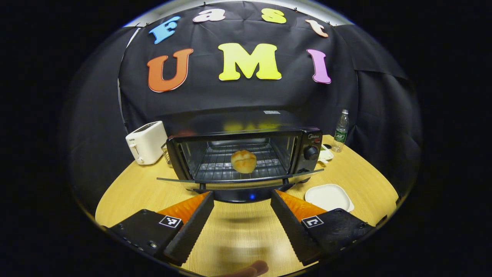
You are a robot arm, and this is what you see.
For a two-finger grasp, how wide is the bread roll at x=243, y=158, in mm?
59
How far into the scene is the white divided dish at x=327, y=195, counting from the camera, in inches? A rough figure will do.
9
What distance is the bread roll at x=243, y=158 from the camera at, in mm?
282
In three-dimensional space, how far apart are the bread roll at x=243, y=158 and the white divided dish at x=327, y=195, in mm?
254
